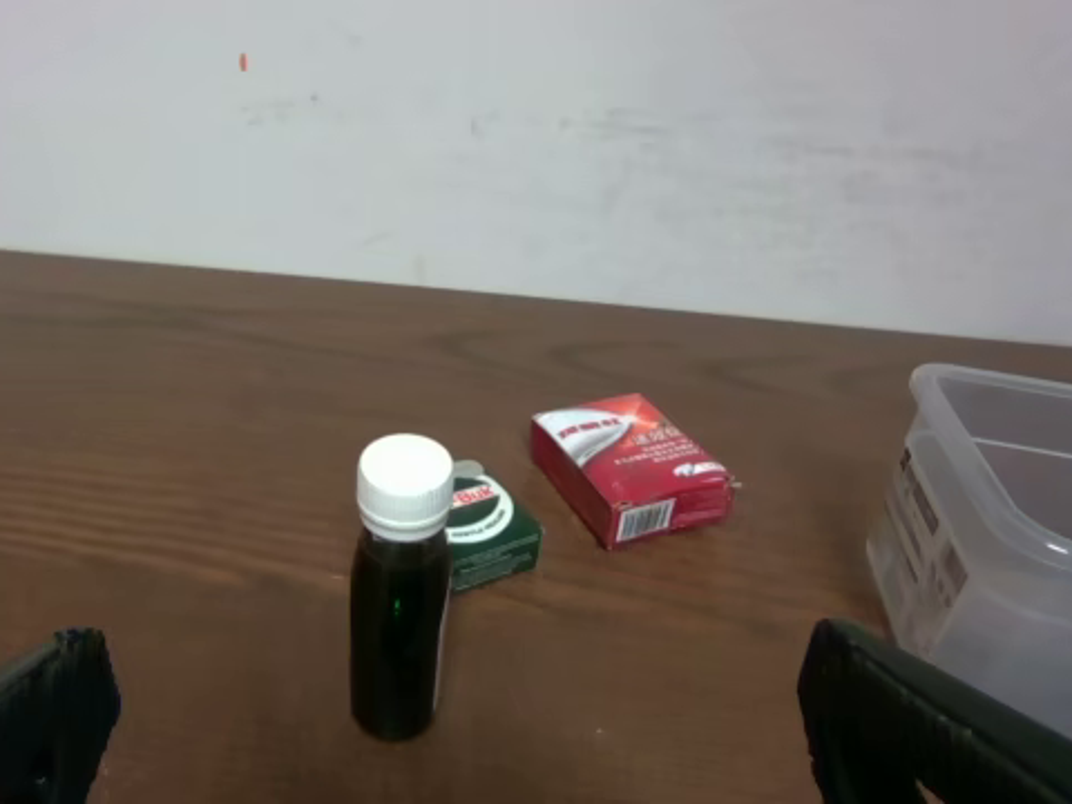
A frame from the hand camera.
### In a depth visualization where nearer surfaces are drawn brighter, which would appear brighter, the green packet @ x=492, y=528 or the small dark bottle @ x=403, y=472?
the small dark bottle

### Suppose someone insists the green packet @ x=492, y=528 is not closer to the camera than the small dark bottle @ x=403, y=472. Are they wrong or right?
right

